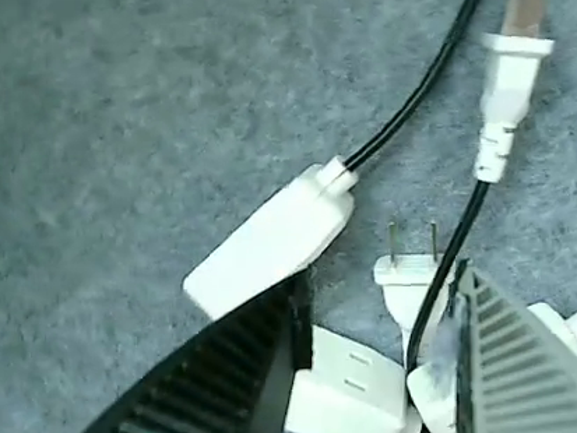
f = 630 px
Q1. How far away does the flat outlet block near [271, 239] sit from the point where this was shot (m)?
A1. The depth is 0.187 m.

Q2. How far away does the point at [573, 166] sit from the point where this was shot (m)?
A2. The depth is 0.180 m.

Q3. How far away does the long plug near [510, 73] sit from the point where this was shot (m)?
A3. The depth is 0.159 m.

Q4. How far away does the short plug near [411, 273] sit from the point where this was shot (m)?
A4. The depth is 0.199 m.

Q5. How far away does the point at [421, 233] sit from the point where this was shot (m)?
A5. The depth is 0.200 m.

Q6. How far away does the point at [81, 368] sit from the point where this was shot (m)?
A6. The depth is 0.254 m.

